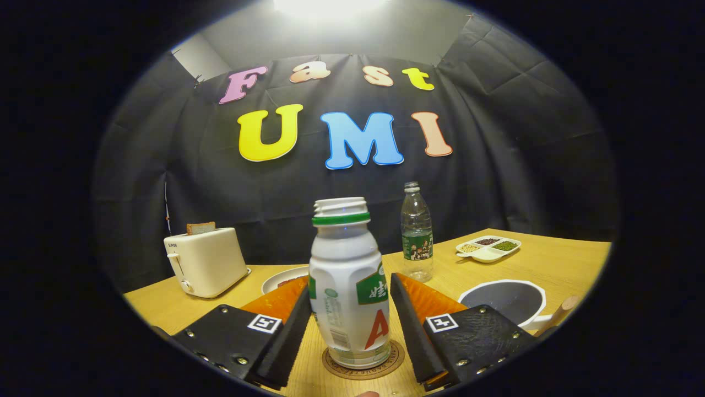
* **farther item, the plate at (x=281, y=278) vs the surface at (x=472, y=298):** the plate at (x=281, y=278)
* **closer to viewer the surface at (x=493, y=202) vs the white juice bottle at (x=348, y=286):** the white juice bottle at (x=348, y=286)
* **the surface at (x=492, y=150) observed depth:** 70.3 centimeters
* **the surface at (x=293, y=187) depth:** 63.2 centimeters
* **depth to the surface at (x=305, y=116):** 64.9 centimeters
